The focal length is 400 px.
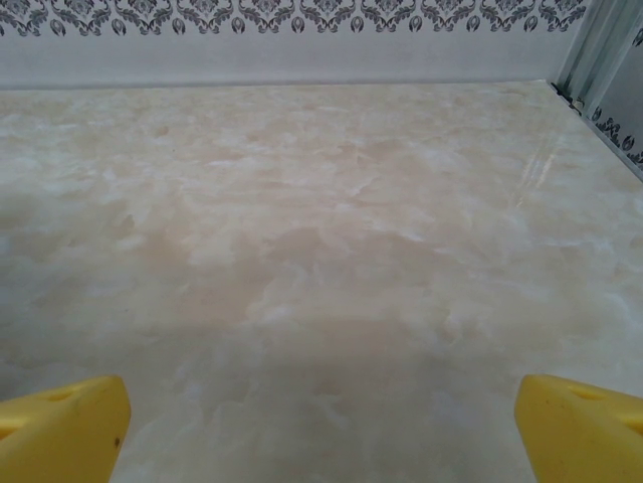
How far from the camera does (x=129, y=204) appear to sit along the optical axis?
26.9 cm

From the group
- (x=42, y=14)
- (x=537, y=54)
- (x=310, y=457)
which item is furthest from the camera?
(x=537, y=54)

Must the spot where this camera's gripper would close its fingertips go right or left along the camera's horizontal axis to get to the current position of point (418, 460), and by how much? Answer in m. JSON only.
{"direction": "right", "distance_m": 0.039}

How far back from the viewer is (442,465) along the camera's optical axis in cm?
16.0

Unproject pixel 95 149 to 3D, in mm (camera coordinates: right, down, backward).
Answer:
(-181, -77, -315)

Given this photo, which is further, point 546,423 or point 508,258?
point 508,258

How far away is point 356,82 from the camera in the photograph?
42.2 centimetres

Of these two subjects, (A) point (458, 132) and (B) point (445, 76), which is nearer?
(A) point (458, 132)

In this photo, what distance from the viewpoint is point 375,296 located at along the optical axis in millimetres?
218

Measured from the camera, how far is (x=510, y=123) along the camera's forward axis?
35.0cm

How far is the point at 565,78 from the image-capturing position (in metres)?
0.431

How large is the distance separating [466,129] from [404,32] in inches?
5.30

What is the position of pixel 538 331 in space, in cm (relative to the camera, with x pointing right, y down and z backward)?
(11.2, 4.4, -20.3)

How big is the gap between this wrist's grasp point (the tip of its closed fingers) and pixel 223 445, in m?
0.095

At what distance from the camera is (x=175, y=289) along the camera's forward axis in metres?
0.219

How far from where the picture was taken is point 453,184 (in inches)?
11.30

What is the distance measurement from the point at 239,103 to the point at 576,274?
0.306 metres

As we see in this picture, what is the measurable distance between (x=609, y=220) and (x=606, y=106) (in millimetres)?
220

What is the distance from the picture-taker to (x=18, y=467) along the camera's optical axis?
6.2 cm

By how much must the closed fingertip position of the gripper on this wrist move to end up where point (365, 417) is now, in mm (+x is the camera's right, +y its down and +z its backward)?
(18, 40, -80)

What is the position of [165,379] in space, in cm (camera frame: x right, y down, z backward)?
(-7.3, 6.2, -18.3)

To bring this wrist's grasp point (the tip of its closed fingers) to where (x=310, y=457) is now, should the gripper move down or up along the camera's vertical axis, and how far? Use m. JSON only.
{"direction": "down", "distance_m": 0.051}

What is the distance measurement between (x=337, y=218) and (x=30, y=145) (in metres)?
0.262

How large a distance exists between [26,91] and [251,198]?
0.291 meters

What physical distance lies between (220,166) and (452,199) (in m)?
0.172

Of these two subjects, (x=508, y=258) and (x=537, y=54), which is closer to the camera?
(x=508, y=258)

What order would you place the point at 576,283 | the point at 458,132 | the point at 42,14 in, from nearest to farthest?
the point at 576,283, the point at 458,132, the point at 42,14
